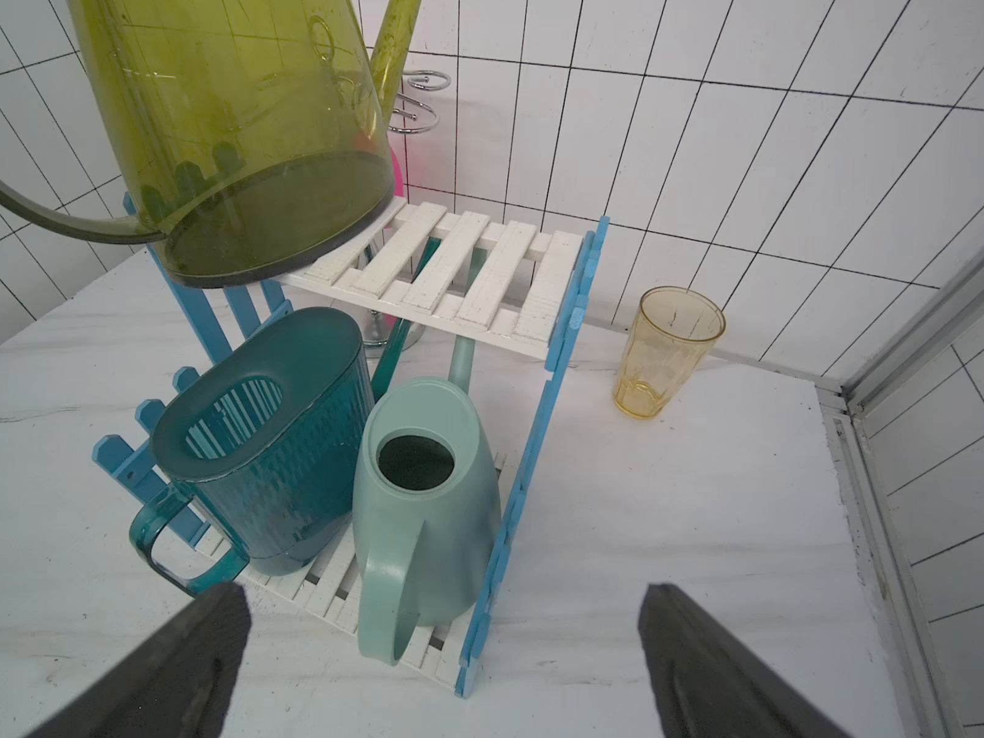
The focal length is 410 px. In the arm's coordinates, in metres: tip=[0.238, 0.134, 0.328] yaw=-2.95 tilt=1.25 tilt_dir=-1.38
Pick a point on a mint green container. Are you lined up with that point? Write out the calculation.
Mint green container: pixel (425, 497)
Spot straight below the gripper: below the picture
Gap right in the picture: about -0.016 m
Gap up in the picture: about 0.097 m
Picture right, in the arm's axes = (cos(yaw), sin(yaw)) = (cos(-2.95), sin(-2.95)) = (-0.982, -0.190)
Picture up, in the arm's axes = (-sin(yaw), cos(yaw)) = (0.190, -0.982)
Move = gap right * picture right + gap up * picture up = -0.016 * (-0.982, -0.190) + 0.097 * (0.190, -0.982) = (0.034, -0.092) m
Goal = tip + move = (0.238, 0.134) + (0.034, -0.092) = (0.272, 0.042) m
Distance to move = sqrt(0.034^2 + (-0.092)^2) = 0.098 m
Lined up (within 0.02 m)? 0.098 >= 0.02, so no
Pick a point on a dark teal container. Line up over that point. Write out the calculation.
Dark teal container: pixel (265, 433)
Spot straight below the gripper: below the picture
Gap right in the picture: about -0.122 m
Gap up in the picture: about 0.132 m
Picture right, in the arm's axes = (cos(yaw), sin(yaw)) = (cos(-2.95), sin(-2.95)) = (-0.982, -0.190)
Picture up, in the arm's axes = (-sin(yaw), cos(yaw)) = (0.190, -0.982)
Move = gap right * picture right + gap up * picture up = -0.122 * (-0.982, -0.190) + 0.132 * (0.190, -0.982) = (0.145, -0.106) m
Goal = tip + move = (0.238, 0.134) + (0.145, -0.106) = (0.383, 0.028) m
Distance to move = sqrt(0.145^2 + (-0.106)^2) = 0.180 m
Lined up before the move (within 0.02 m)? 0.180 >= 0.02, so no
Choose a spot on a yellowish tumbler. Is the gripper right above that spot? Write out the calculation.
Yellowish tumbler: pixel (668, 352)
Spot straight below the gripper: below the picture
Gap right in the picture: about 0.227 m
Gap up in the picture: about 0.288 m
Picture right, in the arm's axes = (cos(yaw), sin(yaw)) = (cos(-2.95), sin(-2.95)) = (-0.982, -0.190)
Picture up, in the arm's axes = (-sin(yaw), cos(yaw)) = (0.190, -0.982)
Move = gap right * picture right + gap up * picture up = 0.227 * (-0.982, -0.190) + 0.288 * (0.190, -0.982) = (-0.168, -0.326) m
Goal = tip + move = (0.238, 0.134) + (-0.168, -0.326) = (0.070, -0.192) m
Distance to move = sqrt((-0.168)^2 + (-0.326)^2) = 0.367 m
Lined up (within 0.02 m)? 0.367 >= 0.02, so no
